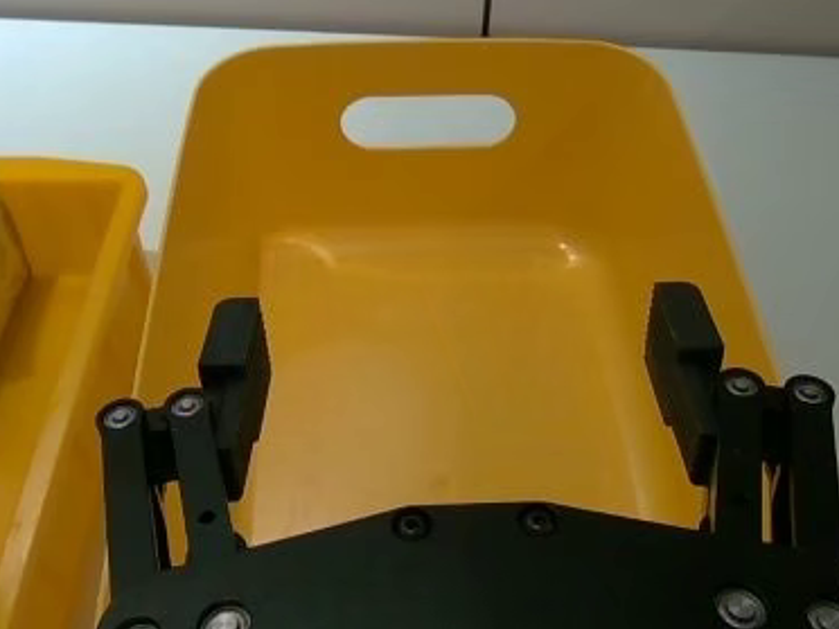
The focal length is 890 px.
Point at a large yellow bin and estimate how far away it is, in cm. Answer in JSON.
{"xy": [420, 278], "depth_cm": 45.0}
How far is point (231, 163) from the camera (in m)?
0.405
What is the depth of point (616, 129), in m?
0.415
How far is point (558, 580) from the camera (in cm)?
11.4
